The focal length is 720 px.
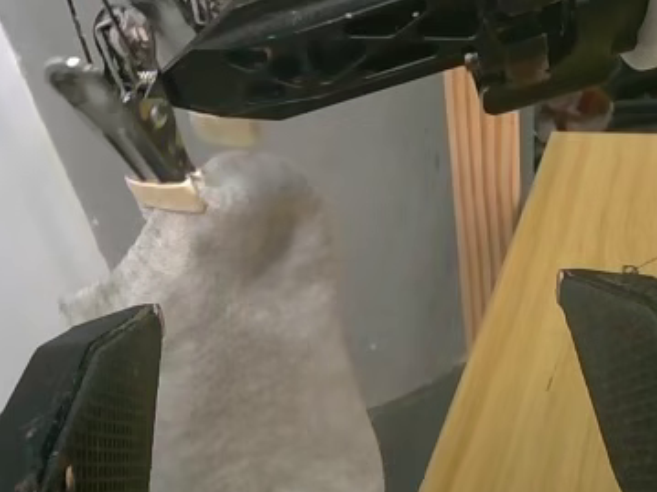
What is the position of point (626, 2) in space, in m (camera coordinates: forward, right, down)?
(0.147, 0.060, -0.048)

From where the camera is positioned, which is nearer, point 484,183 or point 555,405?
point 555,405

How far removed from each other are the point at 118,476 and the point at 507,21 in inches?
4.47

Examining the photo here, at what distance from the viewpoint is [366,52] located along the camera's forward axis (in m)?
0.151

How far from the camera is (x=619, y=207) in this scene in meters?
0.560

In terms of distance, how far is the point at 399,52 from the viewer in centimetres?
15.2

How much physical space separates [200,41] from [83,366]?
93 mm

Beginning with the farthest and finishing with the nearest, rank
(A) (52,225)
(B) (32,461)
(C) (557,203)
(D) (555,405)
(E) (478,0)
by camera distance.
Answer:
(A) (52,225)
(C) (557,203)
(D) (555,405)
(E) (478,0)
(B) (32,461)

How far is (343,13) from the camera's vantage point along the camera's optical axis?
14.6 cm

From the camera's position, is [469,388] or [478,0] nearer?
[478,0]

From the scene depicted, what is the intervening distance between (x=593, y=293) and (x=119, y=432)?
0.063 metres

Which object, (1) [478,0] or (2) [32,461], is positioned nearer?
(2) [32,461]

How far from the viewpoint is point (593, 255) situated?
51.7 cm

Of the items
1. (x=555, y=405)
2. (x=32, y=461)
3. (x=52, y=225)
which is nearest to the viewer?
(x=32, y=461)

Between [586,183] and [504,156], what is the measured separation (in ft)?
0.260

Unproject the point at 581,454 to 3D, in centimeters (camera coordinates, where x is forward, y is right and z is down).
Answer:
(37.3, 13.0, 10.7)

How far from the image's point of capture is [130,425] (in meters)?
0.089

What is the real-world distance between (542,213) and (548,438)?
241 millimetres

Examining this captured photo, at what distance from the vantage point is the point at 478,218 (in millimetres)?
629

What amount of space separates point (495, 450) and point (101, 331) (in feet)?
1.099

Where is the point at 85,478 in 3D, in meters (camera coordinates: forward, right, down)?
(0.071, -0.024, 0.023)

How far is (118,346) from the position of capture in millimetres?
87

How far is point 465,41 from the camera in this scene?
150 millimetres
